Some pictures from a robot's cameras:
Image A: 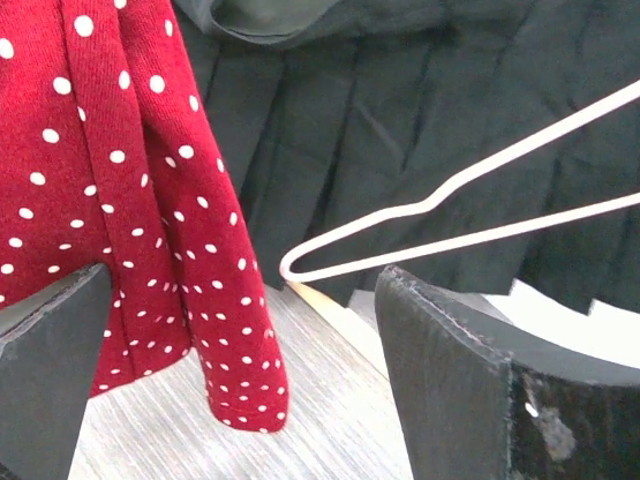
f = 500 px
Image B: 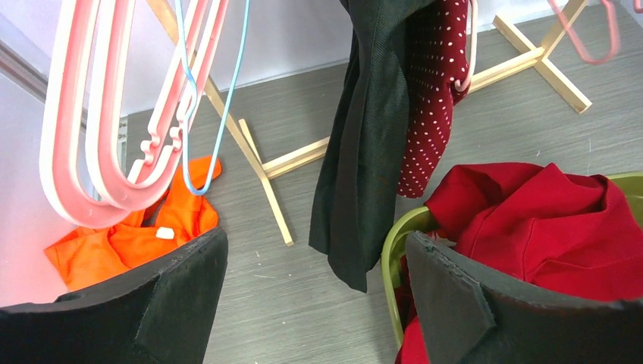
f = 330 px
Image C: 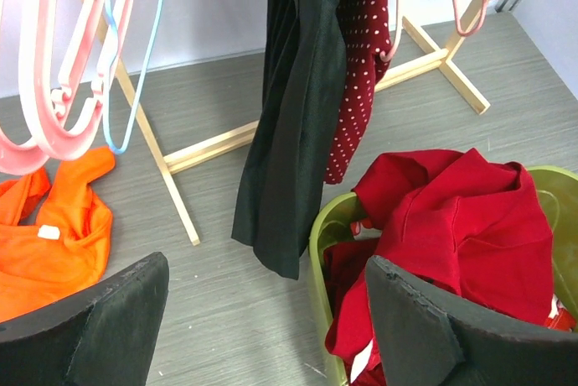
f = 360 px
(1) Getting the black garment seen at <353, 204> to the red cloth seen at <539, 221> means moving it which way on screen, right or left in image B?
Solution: right
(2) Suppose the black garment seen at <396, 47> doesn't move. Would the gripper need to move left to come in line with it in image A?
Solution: no
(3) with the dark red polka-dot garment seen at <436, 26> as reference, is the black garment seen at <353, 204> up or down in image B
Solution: down
